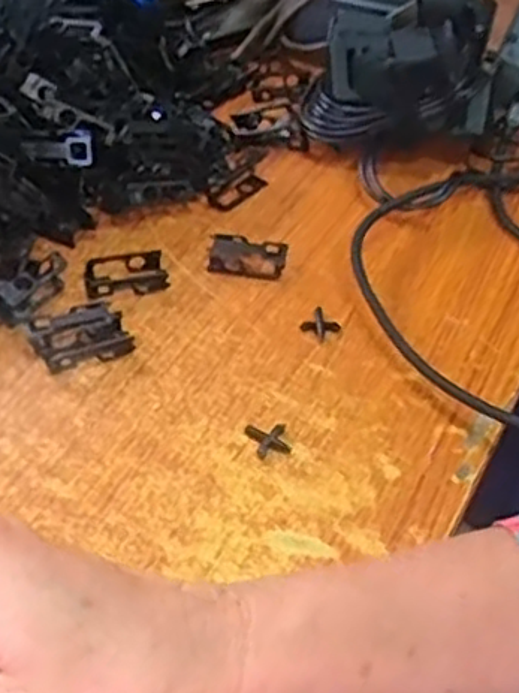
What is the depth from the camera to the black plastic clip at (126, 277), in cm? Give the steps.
Opposite edges: (83, 282), (166, 271)
Actual size parallel to the image plane ≈ 4.2 cm
Size in pixels = √((166 − 83)² + (282 − 271)²) = 84 px
Focal length ≈ 890 px
Distance = focal length × actual size / size in pixels = 890 × 4.2 / 84 = 44.5 cm
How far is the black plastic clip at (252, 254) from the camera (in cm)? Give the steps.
Opposite edges: (208, 251), (286, 264)
Actual size parallel to the image plane ≈ 4.1 cm
Size in pixels = √((286 − 208)² + (264 − 251)²) = 79 px
Distance = focal length × actual size / size in pixels = 890 × 4.1 / 79 = 46.2 cm
